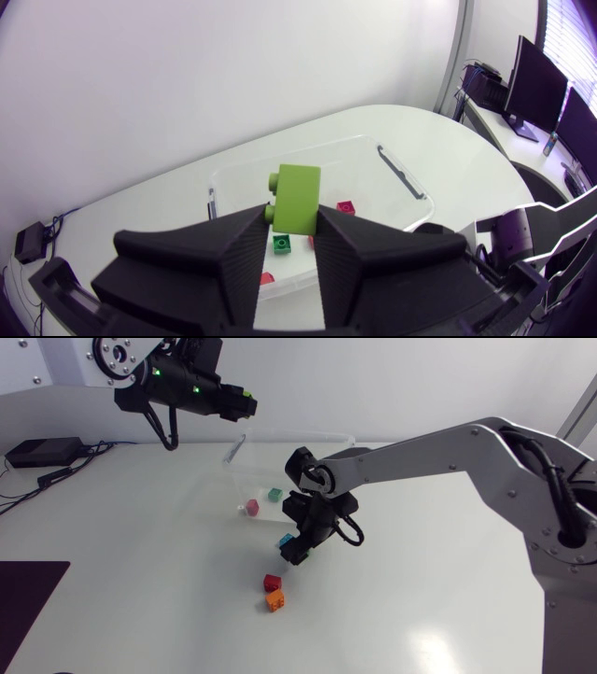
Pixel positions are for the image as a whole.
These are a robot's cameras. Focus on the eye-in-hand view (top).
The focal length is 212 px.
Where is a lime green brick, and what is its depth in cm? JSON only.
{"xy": [297, 197], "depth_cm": 9.3}
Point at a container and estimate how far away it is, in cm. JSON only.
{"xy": [402, 177], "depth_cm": 29.7}
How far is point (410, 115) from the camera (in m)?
0.75
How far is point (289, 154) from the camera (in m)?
0.32
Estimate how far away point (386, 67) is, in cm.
76.4
